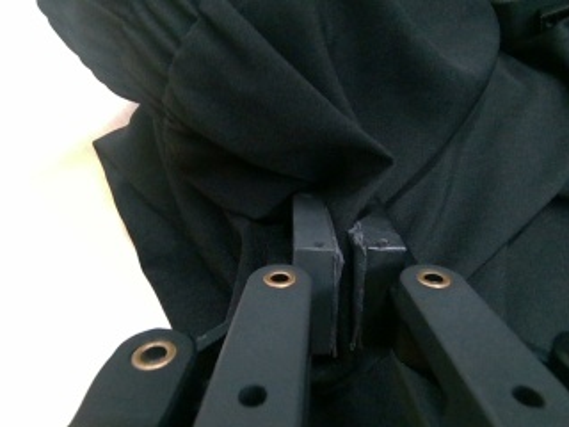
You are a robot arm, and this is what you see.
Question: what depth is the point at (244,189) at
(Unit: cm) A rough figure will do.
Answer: 10 cm

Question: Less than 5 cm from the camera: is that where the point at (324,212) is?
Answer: No

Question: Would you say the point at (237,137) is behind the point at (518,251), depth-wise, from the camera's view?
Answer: No

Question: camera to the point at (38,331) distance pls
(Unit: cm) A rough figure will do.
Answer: 11 cm

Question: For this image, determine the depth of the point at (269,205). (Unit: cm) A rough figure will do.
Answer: 10 cm

